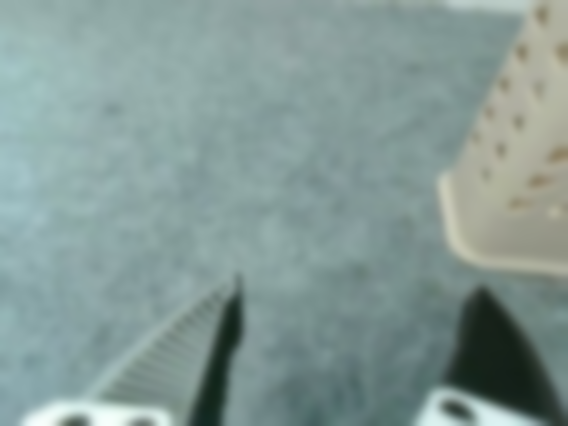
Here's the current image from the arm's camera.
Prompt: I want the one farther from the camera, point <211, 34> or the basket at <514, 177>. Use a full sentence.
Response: Comparing how far point <211, 34> and the basket at <514, 177> are from the camera, the farther is point <211, 34>.

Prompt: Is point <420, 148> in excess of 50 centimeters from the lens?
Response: Nope

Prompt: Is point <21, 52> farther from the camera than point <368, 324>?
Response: Yep

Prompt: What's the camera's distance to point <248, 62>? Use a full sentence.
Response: Point <248, 62> lies at roughly 30.9 centimeters from the camera.

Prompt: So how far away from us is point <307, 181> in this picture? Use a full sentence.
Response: Looking through the camera, point <307, 181> is about 23.7 centimeters away.

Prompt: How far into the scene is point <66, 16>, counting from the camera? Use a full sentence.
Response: Seen from the camera, point <66, 16> lies at a depth of 34.9 centimeters.

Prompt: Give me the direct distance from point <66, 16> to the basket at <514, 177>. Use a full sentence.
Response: The distance separating point <66, 16> and the basket at <514, 177> is roughly 37.3 centimeters.

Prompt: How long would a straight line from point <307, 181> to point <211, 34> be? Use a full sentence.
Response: The distance of point <307, 181> from point <211, 34> is about 18.0 centimeters.

